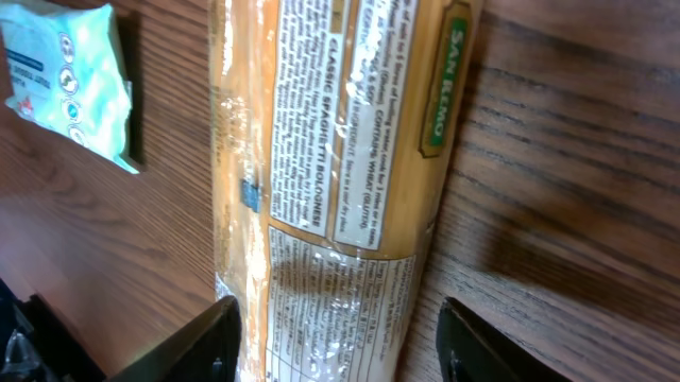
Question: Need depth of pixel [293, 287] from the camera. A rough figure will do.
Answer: 0.10 meters

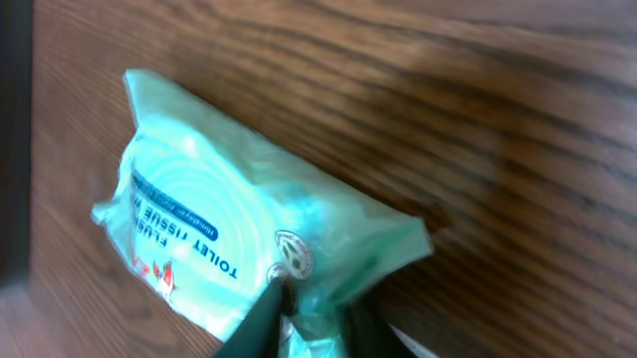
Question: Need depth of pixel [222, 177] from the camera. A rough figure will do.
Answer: 0.10 meters

